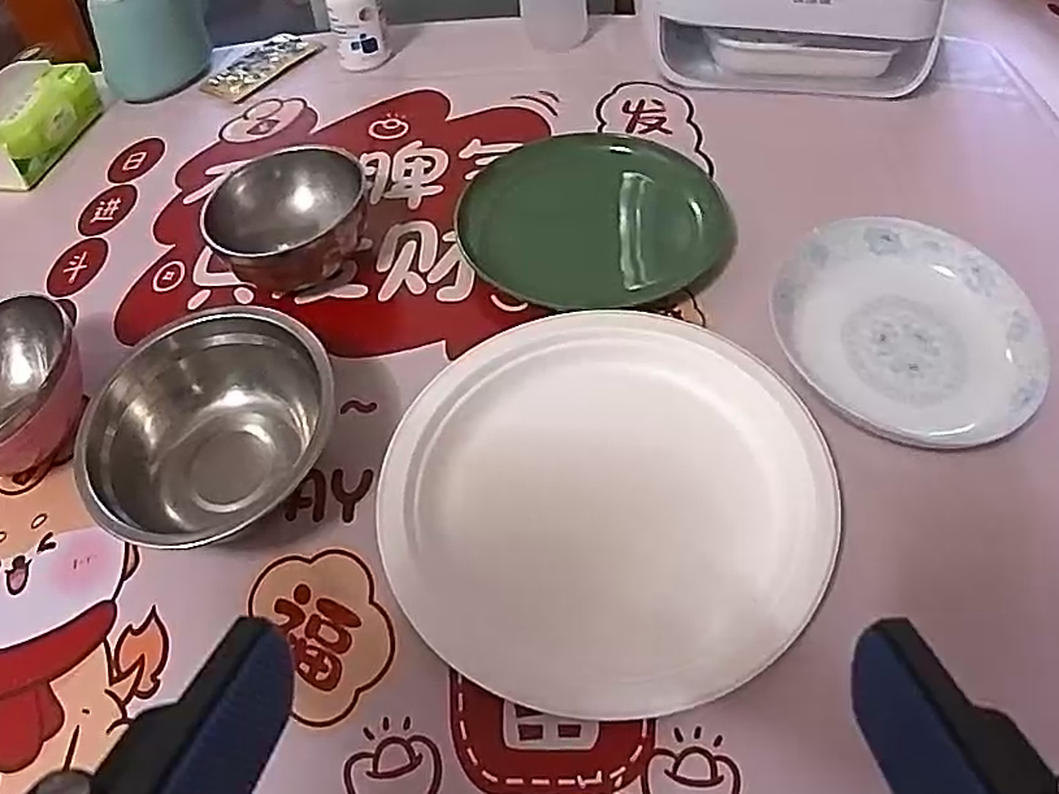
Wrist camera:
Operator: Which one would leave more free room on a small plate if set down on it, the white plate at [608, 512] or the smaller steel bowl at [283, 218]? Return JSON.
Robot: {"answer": "the smaller steel bowl"}
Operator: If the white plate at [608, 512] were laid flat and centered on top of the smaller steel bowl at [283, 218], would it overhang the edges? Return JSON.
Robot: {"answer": "yes"}
